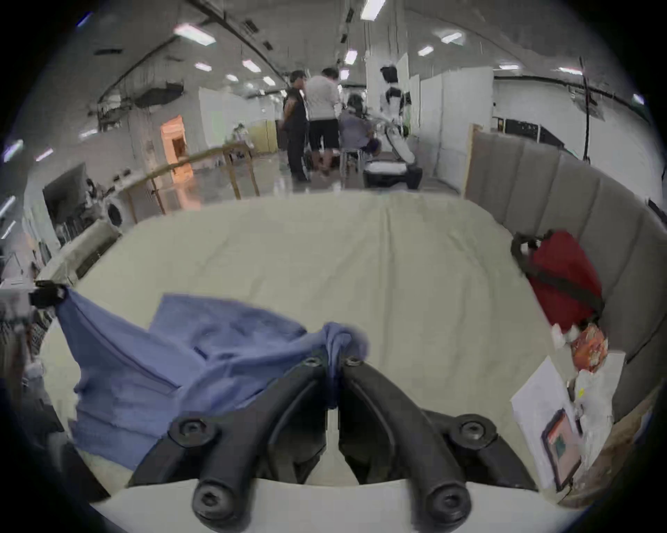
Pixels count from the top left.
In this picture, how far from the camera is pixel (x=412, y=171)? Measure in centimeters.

197

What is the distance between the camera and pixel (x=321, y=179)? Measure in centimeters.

272

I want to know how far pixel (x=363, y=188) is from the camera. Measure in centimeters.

241

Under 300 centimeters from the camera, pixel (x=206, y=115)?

nope

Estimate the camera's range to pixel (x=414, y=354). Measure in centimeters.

27

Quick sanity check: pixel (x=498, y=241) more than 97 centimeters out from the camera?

nope

